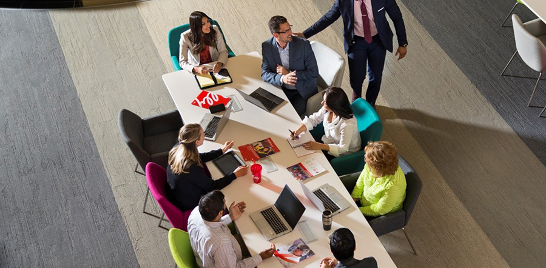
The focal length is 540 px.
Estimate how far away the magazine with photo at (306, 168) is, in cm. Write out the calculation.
Edge pixels: (286, 168), (326, 171)
Actual size ≈ 33.5 cm
Apparent size = √((326 - 286)² + (171 - 168)²) = 40 px
Depth = focal length · actual size / apparent size = 540 · 33.5 / 40 = 452.2 cm
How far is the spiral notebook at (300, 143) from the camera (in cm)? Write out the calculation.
Edge pixels: (291, 147), (313, 138)
Actual size ≈ 21.0 cm
Apparent size = √((313 - 291)² + (147 - 138)²) = 24 px
Depth = focal length · actual size / apparent size = 540 · 21.0 / 24 = 472.5 cm
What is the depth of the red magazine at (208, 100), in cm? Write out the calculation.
Edge pixels: (191, 104), (230, 98)
Actual size ≈ 38.2 cm
Apparent size = √((230 - 191)² + (104 - 98)²) = 39 px
Depth = focal length · actual size / apparent size = 540 · 38.2 / 39 = 528.9 cm
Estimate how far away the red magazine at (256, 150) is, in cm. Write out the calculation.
Edge pixels: (241, 155), (276, 145)
Actual size ≈ 31.3 cm
Apparent size = √((276 - 241)² + (155 - 145)²) = 36 px
Depth = focal length · actual size / apparent size = 540 · 31.3 / 36 = 469.5 cm
